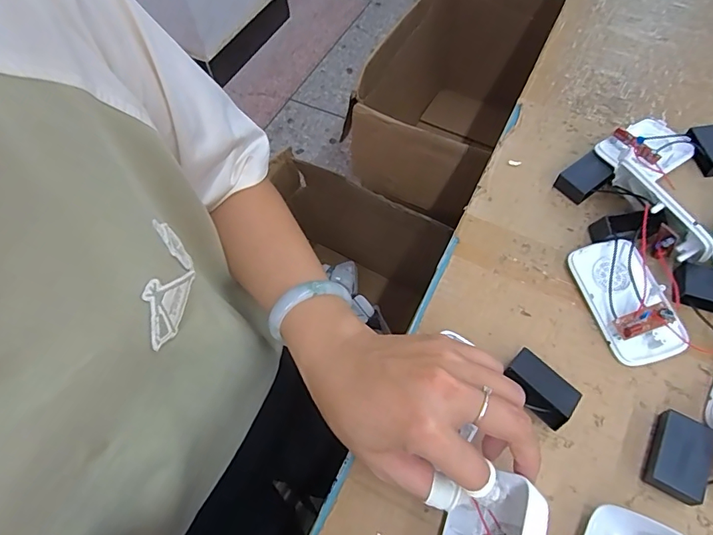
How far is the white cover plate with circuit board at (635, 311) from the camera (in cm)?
35.2
